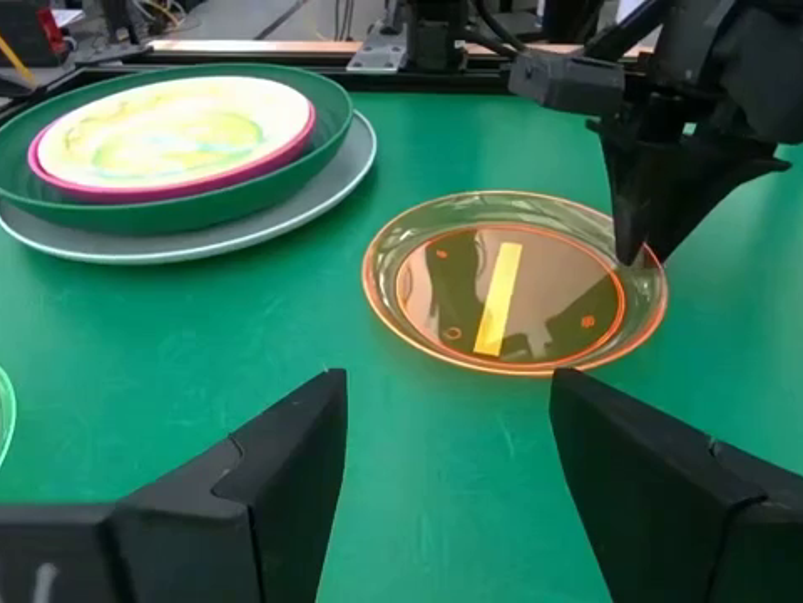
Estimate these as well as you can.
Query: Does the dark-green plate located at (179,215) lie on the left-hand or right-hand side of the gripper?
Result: left
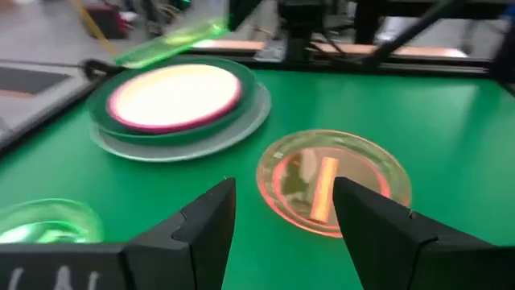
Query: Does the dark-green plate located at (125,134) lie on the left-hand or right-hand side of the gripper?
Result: left
